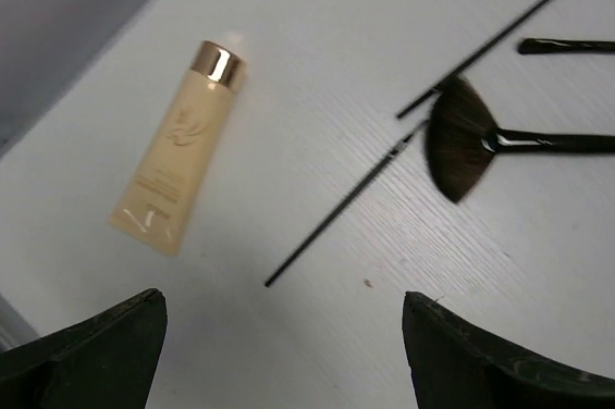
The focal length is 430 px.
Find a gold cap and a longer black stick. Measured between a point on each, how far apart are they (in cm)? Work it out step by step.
Gold cap: pixel (217, 63), depth ≈ 28.6 cm
Longer black stick: pixel (480, 53), depth ≈ 30.1 cm
Gap across the image ≈ 18.5 cm
Depth gap = 30.1 - 28.6 = 1.5 cm
Total distance = sqrt(gap across the image^2 + depth gap^2) = sqrt(18.5^2 + 1.5^2) = 18.6 cm
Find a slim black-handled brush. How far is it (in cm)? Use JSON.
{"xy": [589, 45], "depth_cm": 29.7}
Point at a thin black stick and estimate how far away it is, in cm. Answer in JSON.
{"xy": [339, 209], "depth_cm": 30.9}
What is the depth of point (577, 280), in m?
0.307
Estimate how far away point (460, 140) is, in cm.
29.9
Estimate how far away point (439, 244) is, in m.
0.309
